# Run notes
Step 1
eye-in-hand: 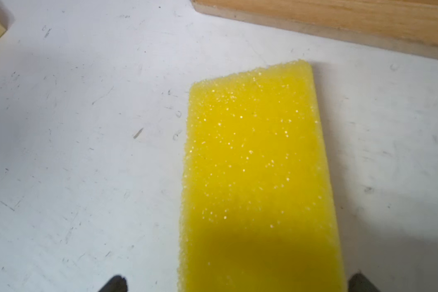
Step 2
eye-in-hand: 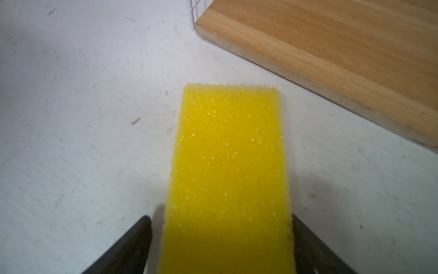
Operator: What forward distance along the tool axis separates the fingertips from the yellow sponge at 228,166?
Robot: 10 mm.
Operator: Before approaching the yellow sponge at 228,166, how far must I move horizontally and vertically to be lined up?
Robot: Right 7 mm and up 32 mm.
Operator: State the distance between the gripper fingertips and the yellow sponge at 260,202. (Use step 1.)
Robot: 32 mm.
